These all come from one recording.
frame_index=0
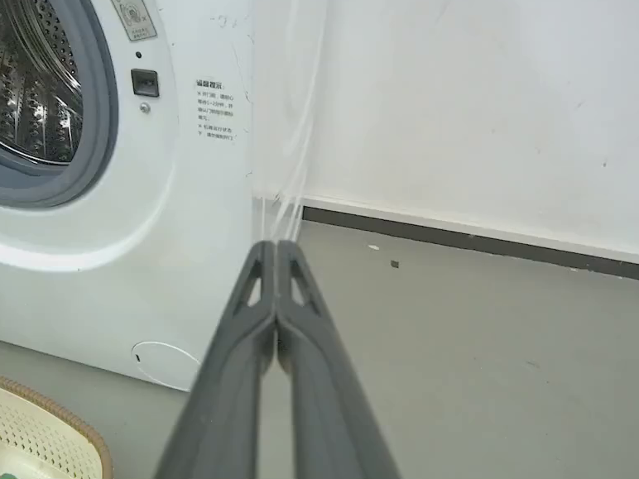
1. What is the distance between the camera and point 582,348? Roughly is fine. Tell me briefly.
Judging by eye, point 582,348 is 0.79 m from the camera.
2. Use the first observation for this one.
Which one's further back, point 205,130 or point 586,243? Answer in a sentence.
When point 205,130 and point 586,243 are compared by camera distance, the farther is point 586,243.
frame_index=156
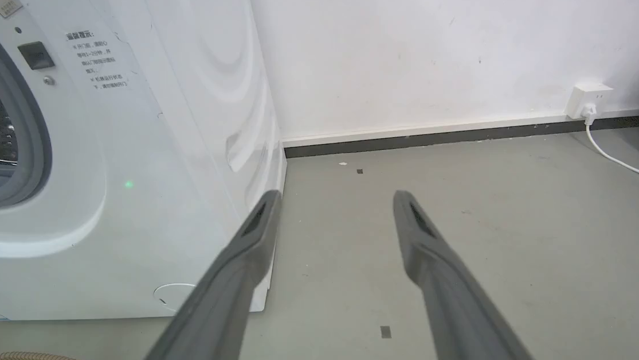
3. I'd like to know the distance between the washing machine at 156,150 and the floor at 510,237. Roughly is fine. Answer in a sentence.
From the washing machine at 156,150 to the floor at 510,237 it is 0.68 m.
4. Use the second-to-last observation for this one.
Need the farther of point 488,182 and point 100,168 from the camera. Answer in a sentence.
Between point 488,182 and point 100,168, the one lying at greater depth is point 488,182.
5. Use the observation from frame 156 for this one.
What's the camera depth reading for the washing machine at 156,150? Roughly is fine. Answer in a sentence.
The washing machine at 156,150 lies at roughly 0.29 m from the camera.
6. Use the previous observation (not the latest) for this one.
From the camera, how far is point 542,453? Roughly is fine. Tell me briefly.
The z-distance from the camera to point 542,453 is 0.63 m.
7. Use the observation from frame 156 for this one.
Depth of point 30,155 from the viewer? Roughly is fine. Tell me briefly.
The distance between the lens and point 30,155 is 0.31 m.
